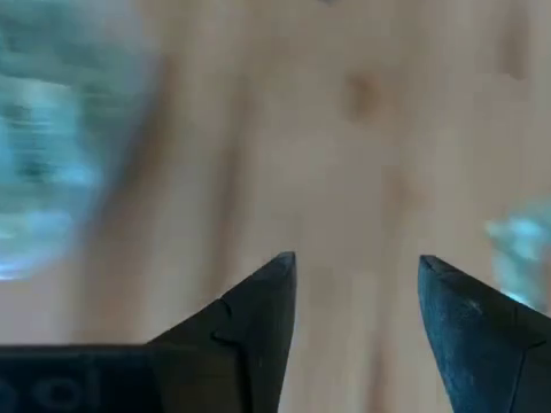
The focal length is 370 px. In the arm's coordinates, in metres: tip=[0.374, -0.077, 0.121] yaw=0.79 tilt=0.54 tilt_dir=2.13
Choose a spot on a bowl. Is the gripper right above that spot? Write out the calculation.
Bowl: pixel (28, 149)
Going straight down, the gripper lands at: (319, 275)
Error right in the picture ≈ -0.141 m
Error up in the picture ≈ 0.057 m
Picture right, in the arm's axes = (cos(yaw), sin(yaw)) = (cos(0.79), sin(0.79)) = (0.704, 0.710)
Picture up, in the arm's axes = (-sin(yaw), cos(yaw)) = (-0.710, 0.704)
Move = error right × picture right + error up × picture up = -0.141 × (0.704, 0.710) + 0.057 × (-0.710, 0.704) = (-0.140, -0.060) m
Target = tip + move = (0.374, -0.077) + (-0.140, -0.060) = (0.234, -0.137) m
Length of the move = √((-0.140)² + (-0.060)²) = 0.152 m
Lined up (within 0.02 m)? 0.152 ≥ 0.02, so no
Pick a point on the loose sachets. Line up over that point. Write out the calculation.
Loose sachets: pixel (538, 235)
Going straight down, the gripper lands at: (319, 275)
Error right in the picture ≈ 0.143 m
Error up in the picture ≈ 0.025 m
Picture right, in the arm's axes = (cos(yaw), sin(yaw)) = (cos(0.79), sin(0.79)) = (0.704, 0.710)
Picture up, in the arm's axes = (-sin(yaw), cos(yaw)) = (-0.710, 0.704)
Move = error right × picture right + error up × picture up = 0.143 × (0.704, 0.710) + 0.025 × (-0.710, 0.704) = (0.083, 0.119) m
Target = tip + move = (0.374, -0.077) + (0.083, 0.119) = (0.457, 0.042) m
Length of the move = √(0.083² + 0.119²) = 0.145 m
Lined up to begin with (within 0.02 m)? 0.145 ≥ 0.02, so no
